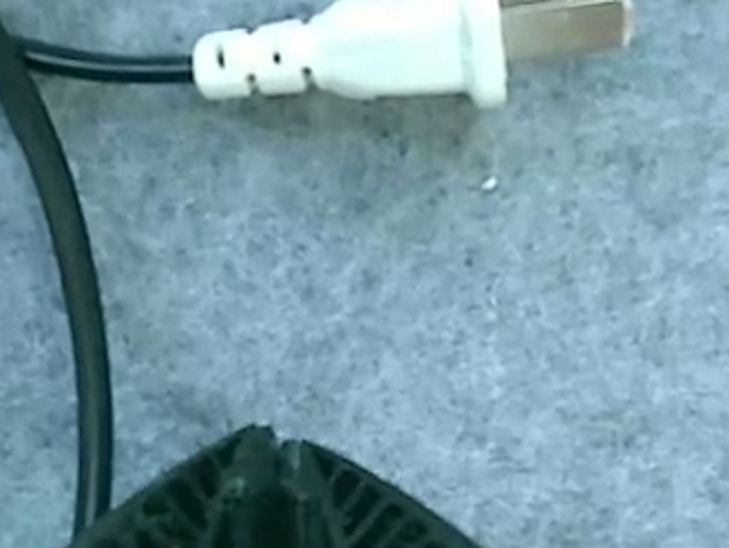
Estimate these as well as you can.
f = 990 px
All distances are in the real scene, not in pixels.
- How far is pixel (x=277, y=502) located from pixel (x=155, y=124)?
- Around 58 millimeters.
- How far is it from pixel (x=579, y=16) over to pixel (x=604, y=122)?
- Straight line: 24 millimeters.
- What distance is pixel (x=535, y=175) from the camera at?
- About 144 millimeters from the camera.
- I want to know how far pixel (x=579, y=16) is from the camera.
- Roughly 124 millimeters from the viewpoint.
